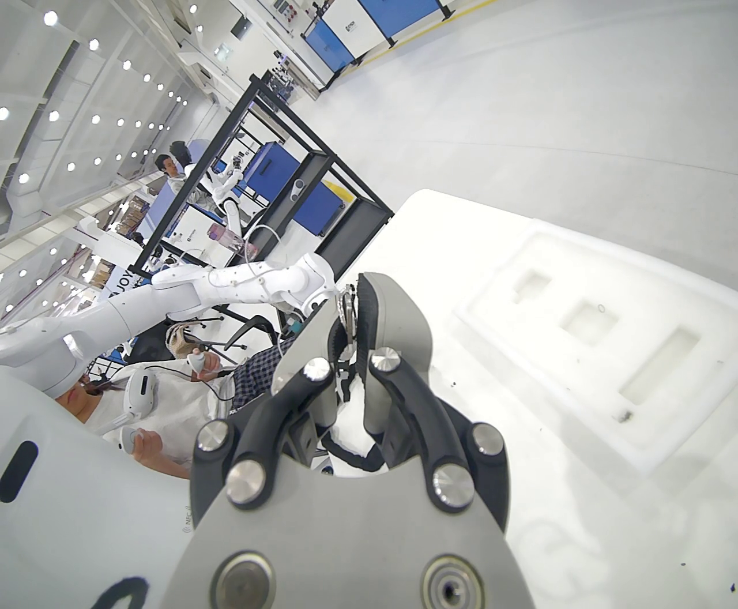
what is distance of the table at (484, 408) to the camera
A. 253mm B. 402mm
B.
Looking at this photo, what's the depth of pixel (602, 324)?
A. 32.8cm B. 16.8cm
A.
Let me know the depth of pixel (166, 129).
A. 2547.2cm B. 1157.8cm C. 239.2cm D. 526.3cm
D.
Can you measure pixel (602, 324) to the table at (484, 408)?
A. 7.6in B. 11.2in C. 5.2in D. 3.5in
A.
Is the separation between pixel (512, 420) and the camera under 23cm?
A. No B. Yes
A.
